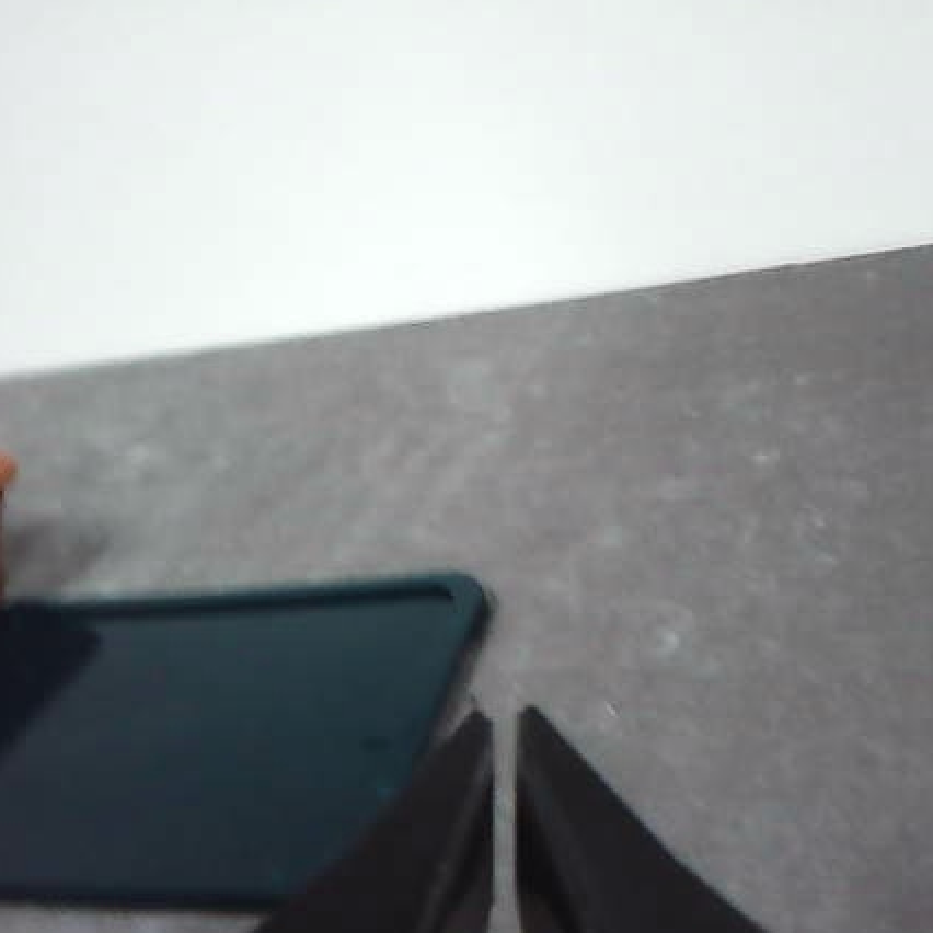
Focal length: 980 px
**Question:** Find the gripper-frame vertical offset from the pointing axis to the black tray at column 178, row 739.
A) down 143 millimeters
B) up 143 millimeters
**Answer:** A

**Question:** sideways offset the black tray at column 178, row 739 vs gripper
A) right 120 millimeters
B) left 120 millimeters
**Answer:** B

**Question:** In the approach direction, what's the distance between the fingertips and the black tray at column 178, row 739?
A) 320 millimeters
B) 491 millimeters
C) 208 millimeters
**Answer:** C

